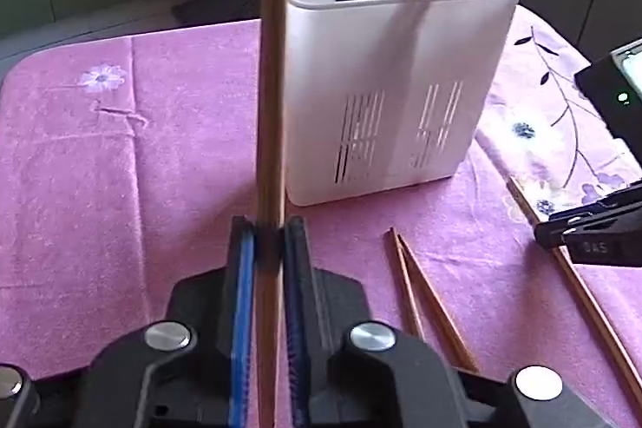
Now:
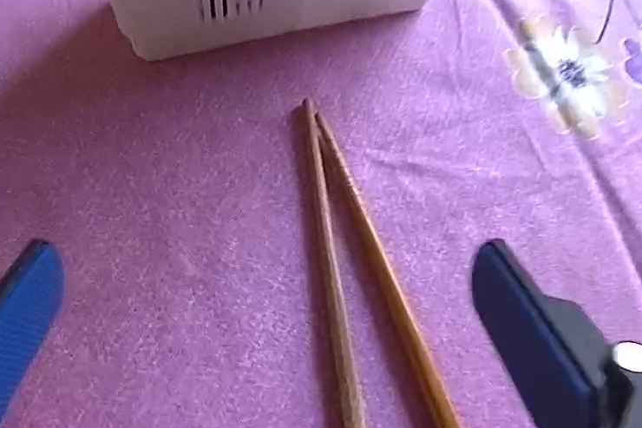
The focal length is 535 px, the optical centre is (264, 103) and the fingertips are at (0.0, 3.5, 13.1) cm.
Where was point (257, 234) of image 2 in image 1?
[371, 296]
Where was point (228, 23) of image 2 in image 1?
[349, 185]
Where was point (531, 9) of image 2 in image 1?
[520, 171]
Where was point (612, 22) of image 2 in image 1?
[575, 173]
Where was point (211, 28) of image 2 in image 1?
[339, 188]
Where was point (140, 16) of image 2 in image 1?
[302, 182]
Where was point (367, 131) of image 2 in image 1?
[426, 244]
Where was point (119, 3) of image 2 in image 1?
[293, 173]
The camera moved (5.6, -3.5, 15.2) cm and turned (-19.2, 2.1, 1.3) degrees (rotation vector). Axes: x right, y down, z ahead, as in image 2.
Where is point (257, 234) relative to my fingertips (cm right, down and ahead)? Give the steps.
In image 1: (371, 296)
Lens distortion: too large to triangulate
Depth ~ 17.6 cm
Right of the camera = (x - centre x) * depth / focal length = (257 - 264) * 17.6 / 535 = -0.2 cm
Down from the camera = (y - centre y) * depth / focal length = (234 - 103) * 17.6 / 535 = 4.3 cm
Offset = (right, down, depth) - fingertips = (-0.2, 4.3, 17.6) - (0.0, 3.5, 13.1) = (-0.2, 0.8, 4.5) cm
Between the fingers? no
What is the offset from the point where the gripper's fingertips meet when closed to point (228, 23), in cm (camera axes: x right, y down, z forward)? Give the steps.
In image 1: (349, 185)
Lens distortion: small
With the camera's turn undone = (349, 185) rotated by (19.2, -2.1, -1.3) degrees = (329, 2)
Parallax in x = 329 - 228 = 101 px
Pixels from centre = 329 - 264 = 65 px
Depth = (focal length * move right - pixels from centre * move ahead) / parallax = (535 * 5.6 - 65 * 15.2) / 101 = (2996 - 988) / 101 = 2008 / 101 = 19.9 cm
Right of the camera = (x - centre x) * depth / focal length = (228 - 264) * 19.9 / 535 = -1.3 cm
Down from the camera = (y - centre y) * depth / focal length = (23 - 103) * 19.9 / 535 = -3.0 cm
Offset = (right, down, depth) - fingertips = (-1.3, -3.0, 19.9) - (0.0, 3.5, 13.1) = (-1.3, -6.5, 6.8) cm
Between the fingers? no
